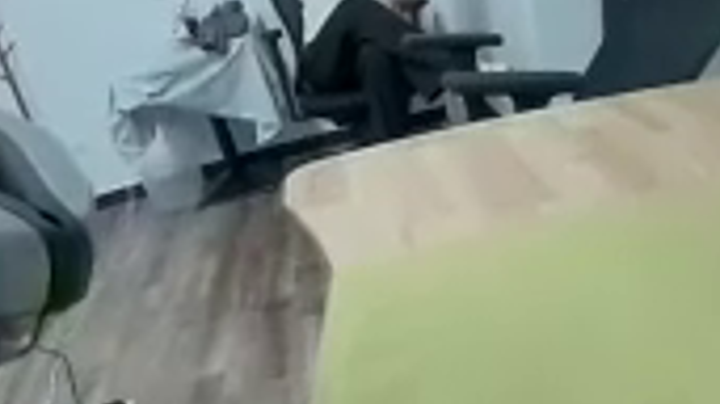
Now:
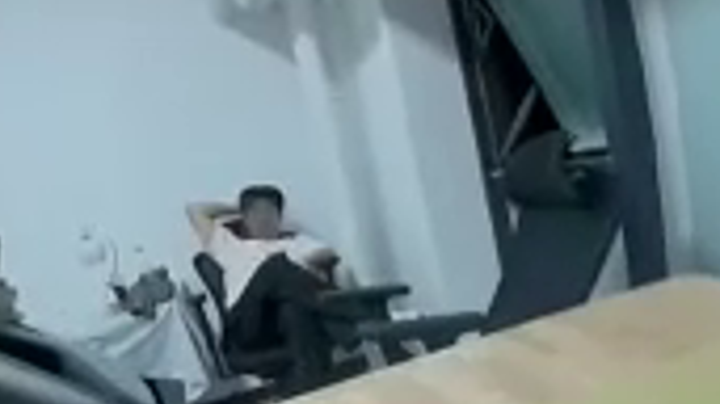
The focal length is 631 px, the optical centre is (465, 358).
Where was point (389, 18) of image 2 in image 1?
out of view
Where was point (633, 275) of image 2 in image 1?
out of view
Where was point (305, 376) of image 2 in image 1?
[381, 125]
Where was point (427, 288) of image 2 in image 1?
[520, 40]
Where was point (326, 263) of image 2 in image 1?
[412, 4]
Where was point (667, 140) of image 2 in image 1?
out of view
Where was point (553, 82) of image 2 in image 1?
out of view
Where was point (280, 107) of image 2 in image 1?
out of view
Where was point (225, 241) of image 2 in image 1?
out of view
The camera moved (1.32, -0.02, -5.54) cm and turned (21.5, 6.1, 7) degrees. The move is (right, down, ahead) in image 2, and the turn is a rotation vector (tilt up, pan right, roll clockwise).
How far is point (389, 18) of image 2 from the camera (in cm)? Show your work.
Same point in image 1: out of view, so can't triangulate
Depth by eye: about 203.7 cm
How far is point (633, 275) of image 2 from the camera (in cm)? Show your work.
Same point in image 1: out of view, so can't triangulate
Depth by eye: about 157.0 cm
